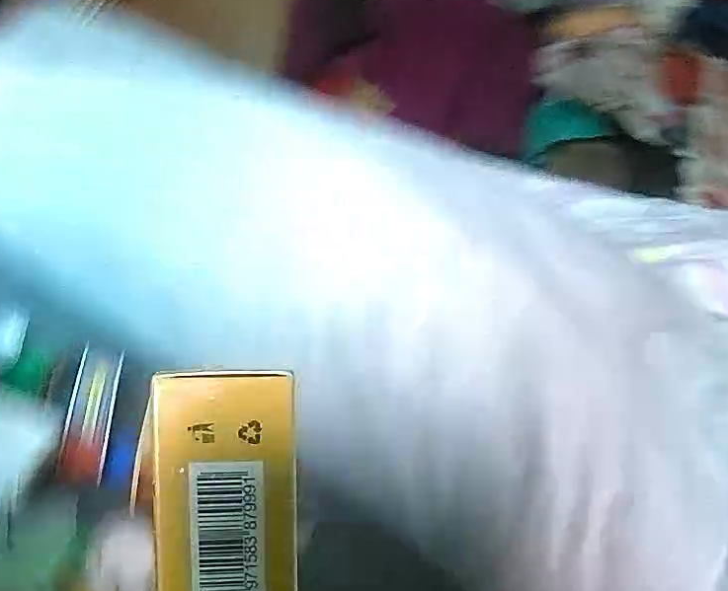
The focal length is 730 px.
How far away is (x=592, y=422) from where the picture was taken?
512 mm

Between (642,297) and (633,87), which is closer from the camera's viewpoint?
(642,297)

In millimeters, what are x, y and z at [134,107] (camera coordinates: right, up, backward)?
(-220, 195, -697)

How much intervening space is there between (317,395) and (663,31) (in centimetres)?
138.9

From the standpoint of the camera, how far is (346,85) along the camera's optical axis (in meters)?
1.764

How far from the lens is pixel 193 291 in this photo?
24.13 inches

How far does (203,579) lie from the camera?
100 millimetres

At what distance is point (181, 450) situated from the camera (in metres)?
0.104

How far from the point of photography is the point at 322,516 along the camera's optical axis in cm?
52.0

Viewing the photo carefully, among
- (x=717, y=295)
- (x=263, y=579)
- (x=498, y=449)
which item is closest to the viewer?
(x=263, y=579)

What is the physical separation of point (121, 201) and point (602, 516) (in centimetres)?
48.7

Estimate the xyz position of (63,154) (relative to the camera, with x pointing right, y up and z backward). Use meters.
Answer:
(-0.291, 0.150, -0.684)

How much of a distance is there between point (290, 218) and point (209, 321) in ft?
0.359

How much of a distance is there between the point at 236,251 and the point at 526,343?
0.805 ft

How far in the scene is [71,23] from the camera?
1.038 metres

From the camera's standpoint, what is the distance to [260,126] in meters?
0.673

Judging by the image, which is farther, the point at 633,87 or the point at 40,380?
the point at 633,87
